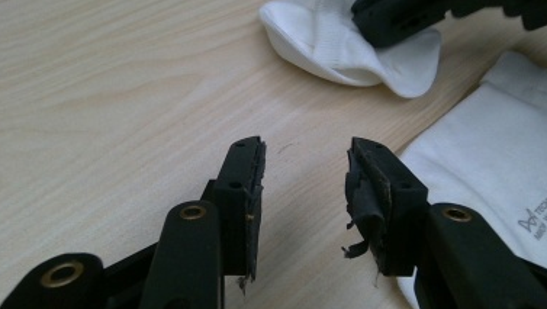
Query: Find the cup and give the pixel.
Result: not in frame
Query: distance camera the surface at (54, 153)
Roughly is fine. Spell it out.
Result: thirteen centimetres
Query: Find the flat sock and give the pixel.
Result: (508, 163)
